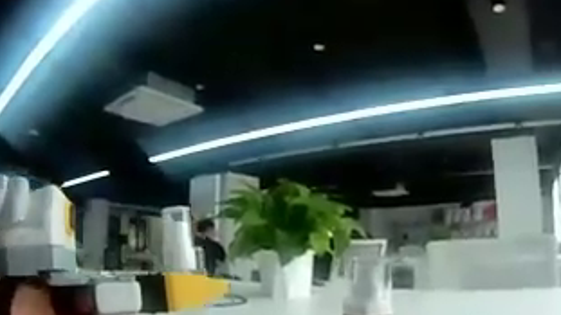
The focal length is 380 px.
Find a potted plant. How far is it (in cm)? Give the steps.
Pixel: (291, 224)
Edges: (238, 193), (313, 254)
Apparent span = √((313 − 238)² + (254 − 193)²) = 97 px
Physical span ≈ 25.3 cm
Distance = focal length × physical span ÷ apparent span = 380 × 25.3 ÷ 97 = 99.1 cm
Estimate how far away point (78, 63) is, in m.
2.980
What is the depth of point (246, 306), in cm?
80.4
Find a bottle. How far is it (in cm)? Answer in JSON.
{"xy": [367, 310], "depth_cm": 24.8}
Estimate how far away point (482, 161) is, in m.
5.245
